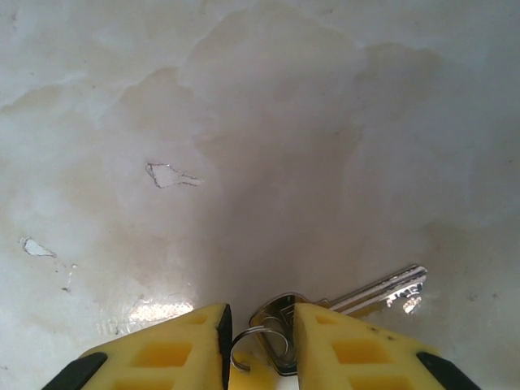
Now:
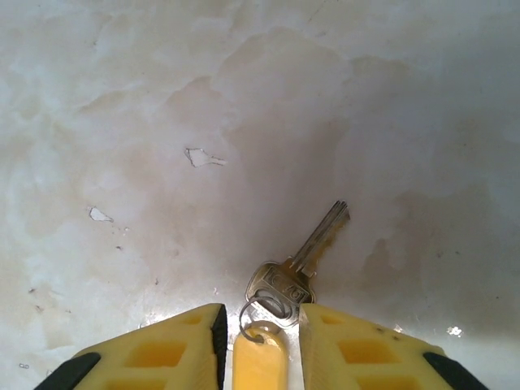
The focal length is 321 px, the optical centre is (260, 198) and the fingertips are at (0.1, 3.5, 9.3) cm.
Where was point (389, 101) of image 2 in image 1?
[415, 104]
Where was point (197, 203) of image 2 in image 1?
[165, 234]
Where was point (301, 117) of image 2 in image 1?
[300, 124]
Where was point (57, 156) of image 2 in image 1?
out of view
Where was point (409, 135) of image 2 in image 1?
[440, 149]
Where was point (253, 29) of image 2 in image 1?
[233, 3]
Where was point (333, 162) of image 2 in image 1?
[341, 183]
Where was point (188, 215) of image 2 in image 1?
[153, 249]
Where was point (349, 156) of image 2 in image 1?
[362, 175]
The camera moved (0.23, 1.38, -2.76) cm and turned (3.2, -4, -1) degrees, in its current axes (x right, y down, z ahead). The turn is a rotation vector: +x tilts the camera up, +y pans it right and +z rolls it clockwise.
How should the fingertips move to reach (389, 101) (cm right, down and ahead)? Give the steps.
Match in image 1: (415, 104)
Lens distortion: small
Corrected for the turn = (415, 104) rotated by (-3.2, 4, 1) degrees = (443, 123)
Parallax in x = 443 − 389 = 54 px
Pixels from centre = 443 − 260 = 183 px
Depth = (focal length × move right − pixels from centre × move ahead) ÷ parallax = (321 × 0.23 − 183 × (-2.76)) ÷ 54 = (73.83 − (-505.08)) ÷ 54 = 578.91 ÷ 54 = 10.7 cm
Right of the camera = (x − centre x) × depth ÷ focal length = (389 − 260) × 10.7 ÷ 321 = 4.3 cm
Down from the camera = (y − centre y) × depth ÷ focal length = (101 − 198) × 10.7 ÷ 321 = -3.2 cm
Offset = (right, down, depth) − fingertips = (4.3, -3.2, 10.7) − (0.1, 3.5, 9.3) = (4.2, -6.7, 1.4) cm
Between the fingers? no
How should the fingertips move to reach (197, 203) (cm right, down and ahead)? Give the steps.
Match in image 1: (165, 234)
Lens distortion: small
Corrected for the turn = (165, 234) rotated by (-3.2, 4, 1) degrees = (188, 250)
Parallax in y = 250 − 203 = 47 px
Pixels from centre = 250 − 198 = 52 px
Depth = (focal length × move down − pixels from centre × move ahead) ÷ parallax = (321 × 1.38 − 52 × (-2.76)) ÷ 47 = (442.98 − (-143.52)) ÷ 47 = 586.5 ÷ 47 = 12.5 cm
Right of the camera = (x − centre x) × depth ÷ focal length = (197 − 260) × 12.5 ÷ 321 = -2.5 cm
Down from the camera = (y − centre y) × depth ÷ focal length = (203 − 198) × 12.5 ÷ 321 = 0.2 cm
Offset = (right, down, depth) − fingertips = (-2.5, 0.2, 12.5) − (0.1, 3.5, 9.3) = (-2.6, -3.3, 3.2) cm
Between the fingers? no
